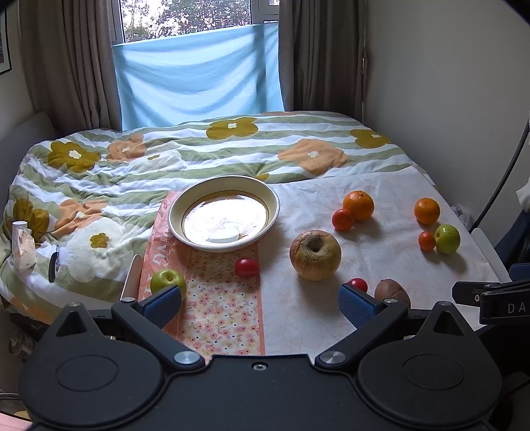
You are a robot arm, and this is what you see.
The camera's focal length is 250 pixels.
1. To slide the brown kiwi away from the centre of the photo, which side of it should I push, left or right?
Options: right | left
left
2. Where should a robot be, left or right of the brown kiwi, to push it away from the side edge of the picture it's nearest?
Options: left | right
right
